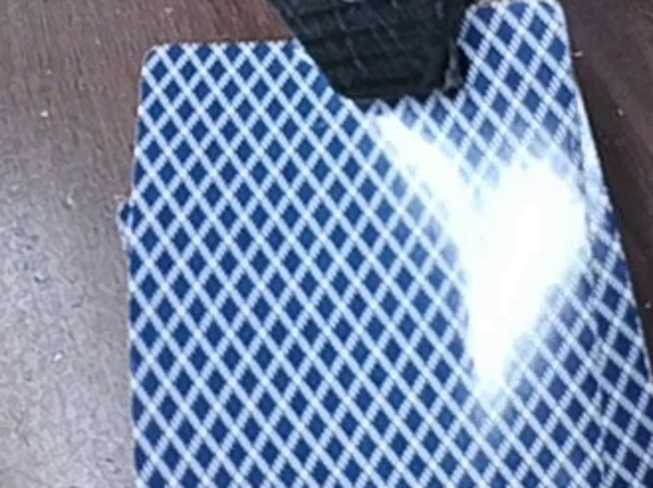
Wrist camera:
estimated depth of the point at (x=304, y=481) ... 0.08m
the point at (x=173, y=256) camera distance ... 0.09m
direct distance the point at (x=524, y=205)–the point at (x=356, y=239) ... 0.02m
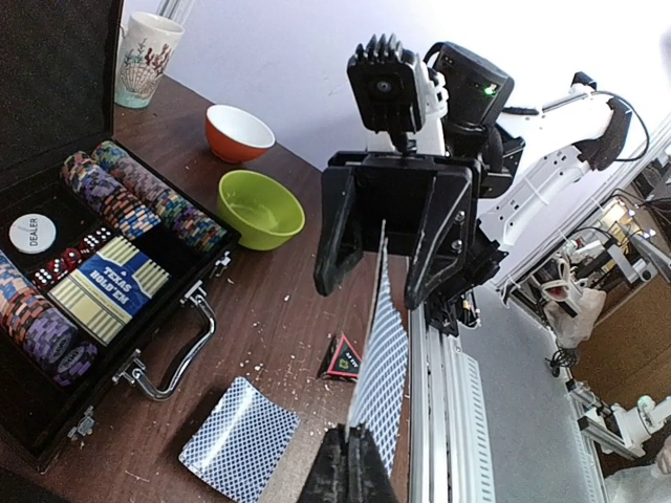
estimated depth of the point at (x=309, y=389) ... 0.33m
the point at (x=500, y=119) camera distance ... 0.32m
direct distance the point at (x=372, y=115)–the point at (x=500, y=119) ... 0.22m
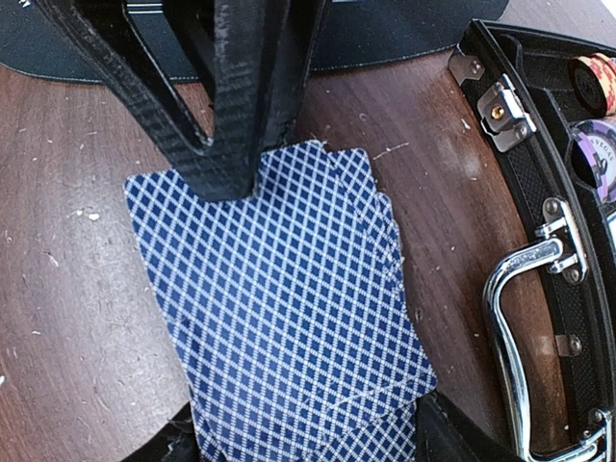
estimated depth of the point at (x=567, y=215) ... 0.10m
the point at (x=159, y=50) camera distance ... 0.12m
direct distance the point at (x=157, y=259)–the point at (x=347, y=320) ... 0.05m
